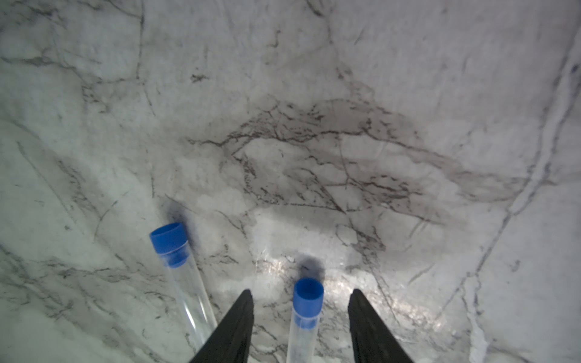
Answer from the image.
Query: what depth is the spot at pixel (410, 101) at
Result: Close to 8.1cm.
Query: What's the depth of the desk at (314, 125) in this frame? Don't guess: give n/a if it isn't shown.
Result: I'd estimate 9.0cm.
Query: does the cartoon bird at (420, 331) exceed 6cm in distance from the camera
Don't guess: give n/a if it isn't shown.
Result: n/a
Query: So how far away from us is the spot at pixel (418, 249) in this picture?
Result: That's 9.6cm.
